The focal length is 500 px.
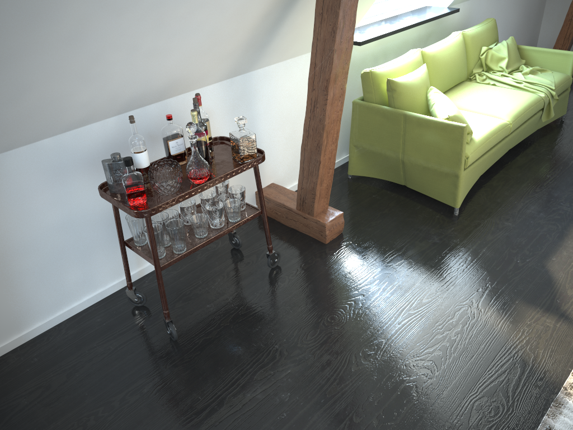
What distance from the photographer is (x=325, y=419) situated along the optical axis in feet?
6.62

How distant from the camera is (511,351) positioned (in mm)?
2264

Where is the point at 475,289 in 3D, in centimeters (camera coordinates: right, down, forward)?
(101, 40, 263)

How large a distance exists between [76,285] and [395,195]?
2.14 metres

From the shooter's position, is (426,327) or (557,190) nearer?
(426,327)

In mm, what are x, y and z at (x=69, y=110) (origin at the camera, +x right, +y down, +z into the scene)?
(-938, -454, 2147)

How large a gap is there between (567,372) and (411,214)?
54.6 inches

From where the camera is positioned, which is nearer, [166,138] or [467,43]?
[166,138]

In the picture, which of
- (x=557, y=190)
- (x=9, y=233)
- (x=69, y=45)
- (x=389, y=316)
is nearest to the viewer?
(x=69, y=45)

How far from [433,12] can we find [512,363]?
3.10 metres

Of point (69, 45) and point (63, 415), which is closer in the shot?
point (69, 45)

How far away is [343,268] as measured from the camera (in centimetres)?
285

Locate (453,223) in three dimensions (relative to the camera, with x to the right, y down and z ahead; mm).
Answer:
(1069, 56, 3176)

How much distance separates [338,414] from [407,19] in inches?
126

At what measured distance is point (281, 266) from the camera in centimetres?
289

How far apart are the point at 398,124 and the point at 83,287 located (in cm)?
217

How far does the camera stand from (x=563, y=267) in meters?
2.75

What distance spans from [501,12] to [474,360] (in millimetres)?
4286

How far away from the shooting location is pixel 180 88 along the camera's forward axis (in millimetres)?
2598

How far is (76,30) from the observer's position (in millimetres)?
1757

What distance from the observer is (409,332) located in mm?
2400

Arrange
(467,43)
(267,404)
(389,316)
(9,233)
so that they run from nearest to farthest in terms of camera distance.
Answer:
(267,404), (9,233), (389,316), (467,43)

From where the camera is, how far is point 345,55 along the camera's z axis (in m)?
2.50
